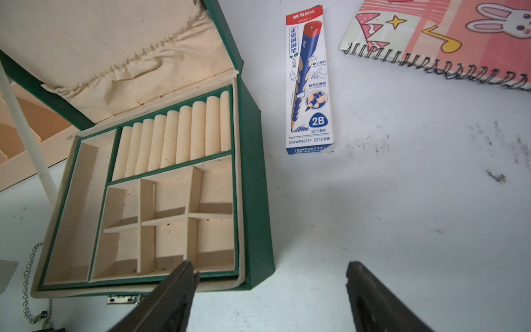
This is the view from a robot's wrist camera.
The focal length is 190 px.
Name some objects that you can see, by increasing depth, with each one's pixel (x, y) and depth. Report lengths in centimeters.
- beige wooden tray: [129, 233], 18.1 cm
- green jewelry box: [116, 226], 18.7 cm
- blue white pencil box: [309, 127], 19.3 cm

